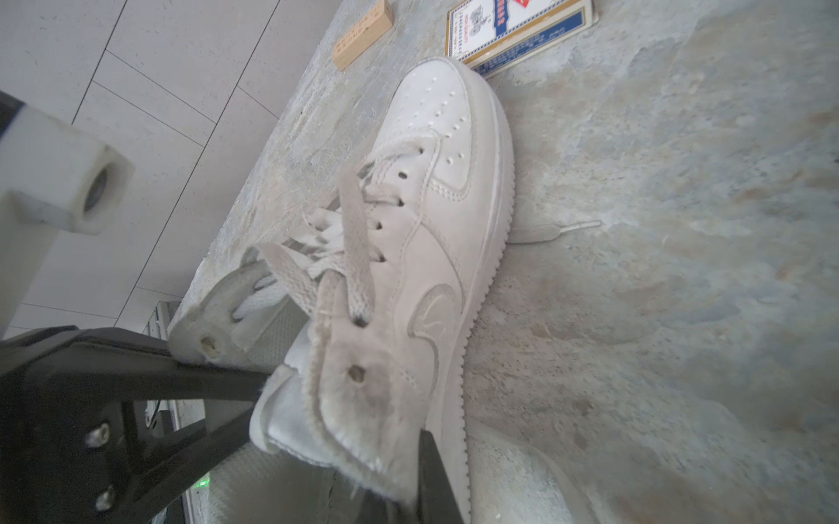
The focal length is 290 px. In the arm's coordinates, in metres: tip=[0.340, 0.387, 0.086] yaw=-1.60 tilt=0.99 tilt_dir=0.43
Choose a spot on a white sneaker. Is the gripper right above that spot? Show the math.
White sneaker: pixel (403, 255)
Spot straight below the gripper: (485, 433)
Gap right in the image ≈ -0.007 m
Gap up in the image ≈ 0.067 m
Image right, in the arm's axes = (cos(yaw), sin(yaw)) = (cos(-1.60), sin(-1.60)) = (-0.029, -1.000)
Image up, in the arm's axes = (-sin(yaw), cos(yaw)) = (1.000, -0.029)
Move = gap right × image right + gap up × image up = -0.007 × (-0.029, -1.000) + 0.067 × (1.000, -0.029) = (0.067, 0.005) m
Target = tip + move = (0.340, 0.387) + (0.067, 0.005) = (0.407, 0.392) m
Length of the move = √(0.067² + 0.005²) = 0.067 m
Lined up (within 0.02 m)? 0.067 ≥ 0.02, so no
